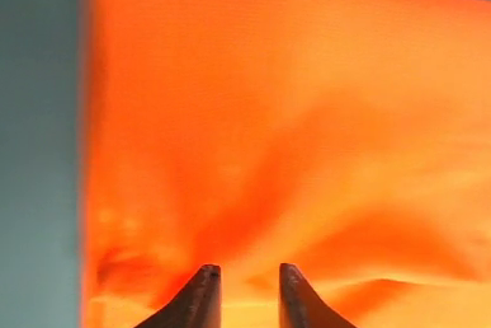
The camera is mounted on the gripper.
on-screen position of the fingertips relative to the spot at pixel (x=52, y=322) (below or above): Above.
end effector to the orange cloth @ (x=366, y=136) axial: 5.7 cm.
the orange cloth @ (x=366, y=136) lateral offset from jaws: Right: 4.3 cm.
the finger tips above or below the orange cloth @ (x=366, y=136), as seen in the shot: Below.
